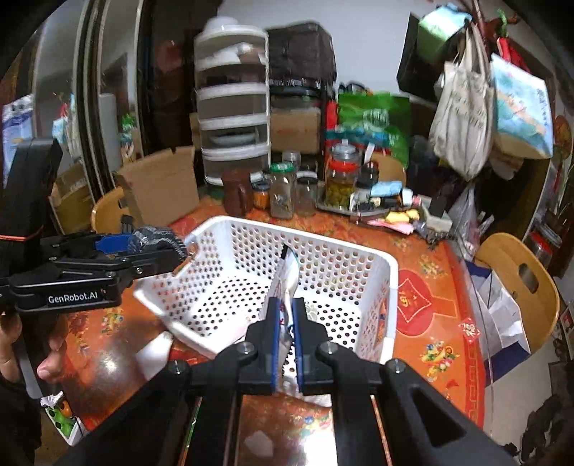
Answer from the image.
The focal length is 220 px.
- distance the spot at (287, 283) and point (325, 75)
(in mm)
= 1107
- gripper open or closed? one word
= Open
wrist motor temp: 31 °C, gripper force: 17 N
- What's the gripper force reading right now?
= The gripper force is 17 N.
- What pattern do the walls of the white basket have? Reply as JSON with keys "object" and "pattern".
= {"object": "white basket", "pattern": "rows of small holes"}
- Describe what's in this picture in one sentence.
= A cluttered table with a patterned orange-red cover holds a white perforated basket, jars, a cardboard box and stacked containers, with black gripper jaws in the foreground and a hand holding a black device on the left.
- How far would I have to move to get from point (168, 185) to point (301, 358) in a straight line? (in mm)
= 623
